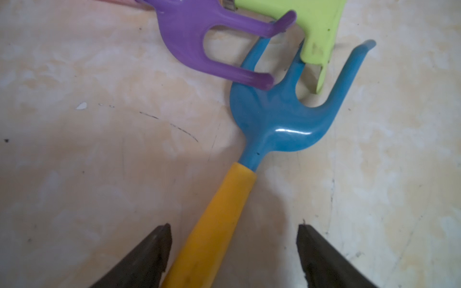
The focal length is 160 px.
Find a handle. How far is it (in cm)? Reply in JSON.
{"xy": [194, 269], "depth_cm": 8.2}
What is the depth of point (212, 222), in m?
0.090
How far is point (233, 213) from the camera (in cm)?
9.2
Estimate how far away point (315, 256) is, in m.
0.074
